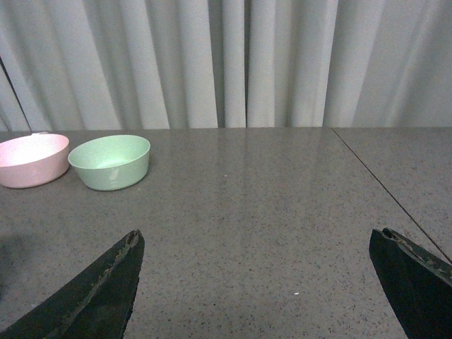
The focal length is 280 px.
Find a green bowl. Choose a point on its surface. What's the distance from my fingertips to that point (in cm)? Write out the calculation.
Where the fingertips would meet: at (248, 235), depth ≈ 10.0 cm
Green bowl: at (110, 155), depth ≈ 47.4 cm
Forward = object depth - fingertip depth = 47.4 - 10.0 = 37.4 cm
Right of the fingertips ≈ -20.4 cm
Down from the fingertips ≈ -5.1 cm
Distance = √(forward² + right² + down²) = √(37.4² + (-20.4)² + (-5.1)²) = 42.9 cm
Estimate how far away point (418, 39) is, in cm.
56.8
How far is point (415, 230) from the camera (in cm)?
33.1
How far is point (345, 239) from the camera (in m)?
0.32
